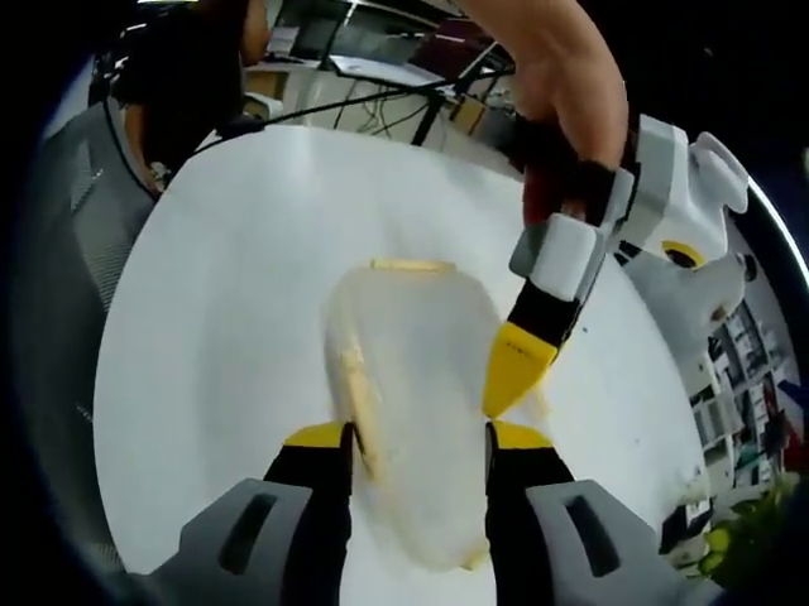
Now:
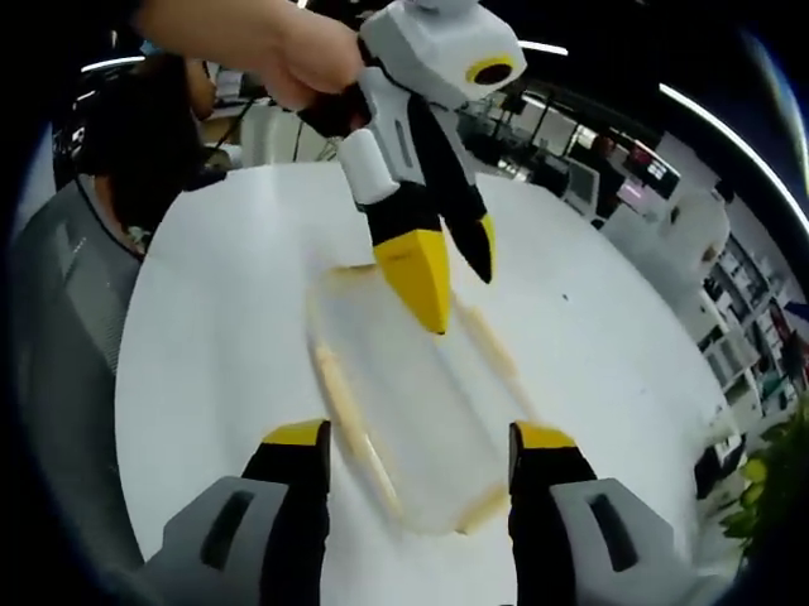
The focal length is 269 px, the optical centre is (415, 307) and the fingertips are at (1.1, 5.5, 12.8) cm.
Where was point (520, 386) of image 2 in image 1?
[547, 426]
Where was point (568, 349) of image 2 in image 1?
[582, 385]
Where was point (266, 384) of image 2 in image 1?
[272, 372]
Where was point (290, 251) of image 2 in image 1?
[322, 228]
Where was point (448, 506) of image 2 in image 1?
[453, 540]
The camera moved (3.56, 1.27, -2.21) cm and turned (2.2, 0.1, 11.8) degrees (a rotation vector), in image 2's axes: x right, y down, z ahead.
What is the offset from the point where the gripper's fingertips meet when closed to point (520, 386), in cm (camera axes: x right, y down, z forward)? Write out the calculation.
Match in image 1: (547, 426)
Lens distortion: too large to triangulate
Depth by eye ≈ 24.4 cm
Right of the camera ≈ 10.4 cm
Down from the camera ≈ 7.9 cm
From the fingertips = (right, down, depth) - fingertips = (10.4, 7.9, 24.4) - (1.1, 5.5, 12.8) = (9.3, 2.4, 11.6) cm
Between the fingers? no
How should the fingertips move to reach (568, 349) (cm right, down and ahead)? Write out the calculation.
Match in image 1: (582, 385)
Lens distortion: too large to triangulate
Depth by eye ≈ 30.2 cm
Right of the camera ≈ 19.5 cm
Down from the camera ≈ 5.4 cm
From the fingertips = (right, down, depth) - fingertips = (19.5, 5.4, 30.2) - (1.1, 5.5, 12.8) = (18.4, -0.1, 17.4) cm
Between the fingers? no
